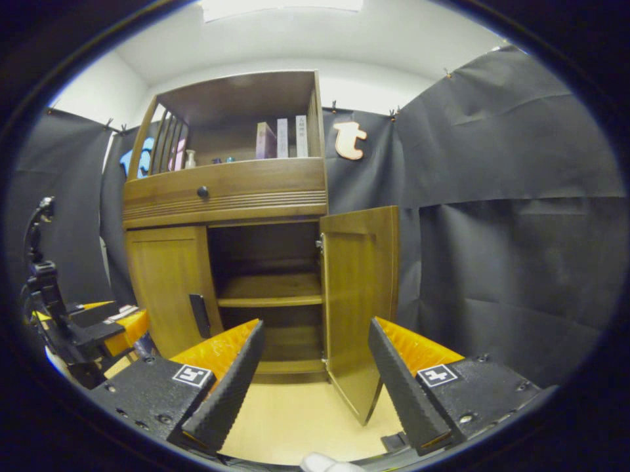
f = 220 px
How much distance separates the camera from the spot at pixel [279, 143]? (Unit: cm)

65.7 cm

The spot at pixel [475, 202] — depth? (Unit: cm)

61.4 cm

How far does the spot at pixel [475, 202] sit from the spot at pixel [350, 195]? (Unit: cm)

60.8 cm

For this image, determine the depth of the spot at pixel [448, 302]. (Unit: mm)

768 mm

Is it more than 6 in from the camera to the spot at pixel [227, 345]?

no

